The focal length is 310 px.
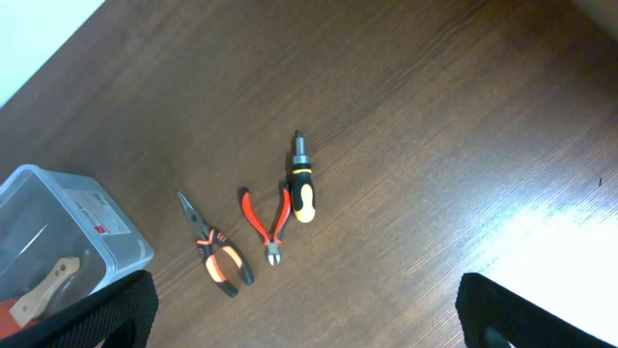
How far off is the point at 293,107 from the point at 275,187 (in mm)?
113

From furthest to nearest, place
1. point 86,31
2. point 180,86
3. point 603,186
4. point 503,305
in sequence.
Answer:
point 86,31 > point 180,86 > point 603,186 > point 503,305

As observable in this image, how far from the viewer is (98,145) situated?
481 mm

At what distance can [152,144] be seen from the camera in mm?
467

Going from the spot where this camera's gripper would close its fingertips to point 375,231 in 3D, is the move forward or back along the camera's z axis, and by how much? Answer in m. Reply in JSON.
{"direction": "forward", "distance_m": 0.316}

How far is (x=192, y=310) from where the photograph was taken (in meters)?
0.442

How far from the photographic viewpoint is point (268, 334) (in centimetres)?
42.4

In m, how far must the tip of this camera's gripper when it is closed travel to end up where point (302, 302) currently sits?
0.353

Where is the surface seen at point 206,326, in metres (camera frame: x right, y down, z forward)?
(-0.140, 0.215, 0.438)

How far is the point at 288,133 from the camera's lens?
1.430 feet

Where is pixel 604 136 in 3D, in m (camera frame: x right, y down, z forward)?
(0.361, -0.044, 0.376)

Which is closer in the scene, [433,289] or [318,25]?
[433,289]

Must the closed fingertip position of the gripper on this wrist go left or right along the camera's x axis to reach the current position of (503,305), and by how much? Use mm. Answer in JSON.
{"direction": "right", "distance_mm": 47}

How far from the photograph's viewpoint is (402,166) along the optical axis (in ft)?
1.345

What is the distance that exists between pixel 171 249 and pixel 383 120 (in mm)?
351

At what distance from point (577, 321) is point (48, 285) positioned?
0.709 meters

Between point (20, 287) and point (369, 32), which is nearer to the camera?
point (369, 32)

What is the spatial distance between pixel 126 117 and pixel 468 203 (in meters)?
0.503

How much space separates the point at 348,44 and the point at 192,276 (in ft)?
1.284

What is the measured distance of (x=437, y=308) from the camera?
1.290ft

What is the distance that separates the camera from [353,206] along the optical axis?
1.367ft

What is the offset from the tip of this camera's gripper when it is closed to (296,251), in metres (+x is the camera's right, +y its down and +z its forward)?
(-0.012, 0.072, 0.330)

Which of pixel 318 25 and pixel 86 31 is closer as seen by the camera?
pixel 318 25

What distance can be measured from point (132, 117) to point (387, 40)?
1.279 ft

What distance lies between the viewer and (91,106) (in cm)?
48.8

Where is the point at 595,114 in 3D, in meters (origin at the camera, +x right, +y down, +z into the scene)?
(0.352, -0.071, 0.379)

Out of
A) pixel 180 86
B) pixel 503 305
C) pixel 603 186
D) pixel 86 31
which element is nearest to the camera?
pixel 503 305
